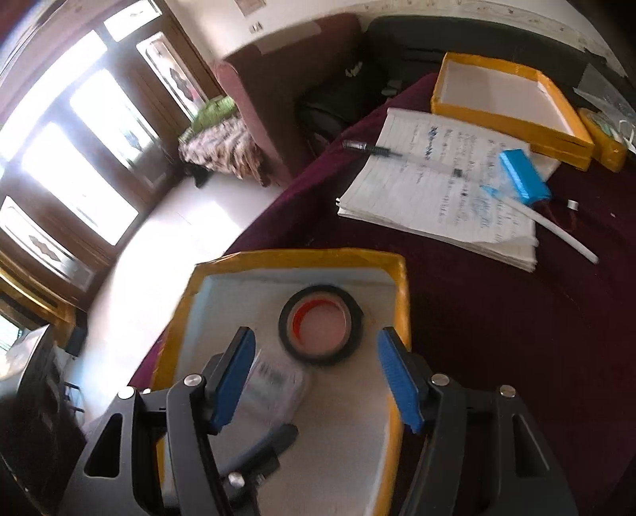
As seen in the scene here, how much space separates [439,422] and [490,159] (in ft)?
0.838

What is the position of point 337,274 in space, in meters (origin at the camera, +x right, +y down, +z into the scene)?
(0.014, 0.005, 0.173)

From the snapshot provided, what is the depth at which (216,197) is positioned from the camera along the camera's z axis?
5.899 feet

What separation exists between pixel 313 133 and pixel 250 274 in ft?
3.735

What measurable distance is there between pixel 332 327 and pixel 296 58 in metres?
1.251

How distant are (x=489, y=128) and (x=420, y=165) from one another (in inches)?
4.46

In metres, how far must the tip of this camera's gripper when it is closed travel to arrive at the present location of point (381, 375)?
0.060

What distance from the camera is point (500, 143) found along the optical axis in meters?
0.188

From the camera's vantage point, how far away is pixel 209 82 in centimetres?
207.7

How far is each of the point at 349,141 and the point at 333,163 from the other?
0.125ft

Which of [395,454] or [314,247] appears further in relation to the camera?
[314,247]

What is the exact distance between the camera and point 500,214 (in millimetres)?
168

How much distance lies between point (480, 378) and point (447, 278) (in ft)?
0.264

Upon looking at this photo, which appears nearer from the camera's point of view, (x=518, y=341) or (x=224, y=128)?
(x=518, y=341)

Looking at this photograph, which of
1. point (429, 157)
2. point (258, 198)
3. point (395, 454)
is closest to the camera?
point (395, 454)

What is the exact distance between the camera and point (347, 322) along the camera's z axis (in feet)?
0.530

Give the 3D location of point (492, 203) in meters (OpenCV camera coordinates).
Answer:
(0.159, -0.058, 0.175)

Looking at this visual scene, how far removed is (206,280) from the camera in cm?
22.0

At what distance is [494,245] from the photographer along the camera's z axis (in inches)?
6.21

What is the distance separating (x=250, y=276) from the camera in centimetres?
20.4

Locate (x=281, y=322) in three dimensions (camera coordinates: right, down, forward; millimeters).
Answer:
(-26, 41, 177)

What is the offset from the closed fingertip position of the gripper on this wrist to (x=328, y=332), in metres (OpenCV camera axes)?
(0.007, 0.010, 0.043)

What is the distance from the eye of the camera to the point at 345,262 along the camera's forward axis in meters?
0.163

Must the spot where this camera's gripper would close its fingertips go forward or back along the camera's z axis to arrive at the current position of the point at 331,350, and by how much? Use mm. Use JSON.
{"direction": "forward", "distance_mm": 28}

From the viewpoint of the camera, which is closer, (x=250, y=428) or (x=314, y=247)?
(x=250, y=428)

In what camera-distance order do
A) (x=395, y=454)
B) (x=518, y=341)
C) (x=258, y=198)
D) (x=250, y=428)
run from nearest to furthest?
(x=395, y=454) → (x=518, y=341) → (x=250, y=428) → (x=258, y=198)

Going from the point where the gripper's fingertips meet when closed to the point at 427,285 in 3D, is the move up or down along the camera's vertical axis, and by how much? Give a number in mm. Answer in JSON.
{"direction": "up", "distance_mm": 23}
